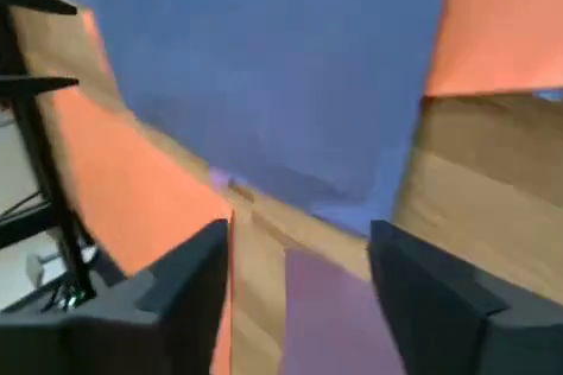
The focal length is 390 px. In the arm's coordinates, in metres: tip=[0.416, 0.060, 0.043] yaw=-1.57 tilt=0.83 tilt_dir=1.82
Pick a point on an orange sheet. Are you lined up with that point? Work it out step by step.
Orange sheet: pixel (544, 23)
Going straight down, the gripper lands at: (403, 170)
Gap right in the image ~ 0.027 m
Gap up in the image ~ 0.055 m
Image right, in the arm's axes = (cos(yaw), sin(yaw)) = (cos(-1.57), sin(-1.57)) = (0.001, -1.000)
Image up, in the arm's axes = (-sin(yaw), cos(yaw)) = (1.000, 0.001)
Move = gap right * image right + gap up * image up = 0.027 * (0.001, -1.000) + 0.055 * (1.000, 0.001) = (0.055, -0.027) m
Goal = tip + move = (0.416, 0.060) + (0.055, -0.027) = (0.471, 0.033) m
Distance to move = sqrt(0.055**2 + (-0.027)**2) = 0.061 m
Lined up (within 0.02 m)? 0.061 >= 0.02, so no
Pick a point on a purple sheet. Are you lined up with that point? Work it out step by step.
Purple sheet: pixel (341, 353)
Going straight down, the gripper lands at: (403, 170)
Gap right in the image ~ -0.013 m
Gap up in the image ~ -0.123 m
Image right, in the arm's axes = (cos(yaw), sin(yaw)) = (cos(-1.57), sin(-1.57)) = (0.001, -1.000)
Image up, in the arm's axes = (-sin(yaw), cos(yaw)) = (1.000, 0.001)
Move = gap right * image right + gap up * image up = -0.013 * (0.001, -1.000) + (-0.123) * (1.000, 0.001) = (-0.123, 0.013) m
Goal = tip + move = (0.416, 0.060) + (-0.123, 0.013) = (0.293, 0.073) m
Distance to move = sqrt((-0.123)**2 + 0.013**2) = 0.124 m
Lined up (within 0.02 m)? 0.124 >= 0.02, so no
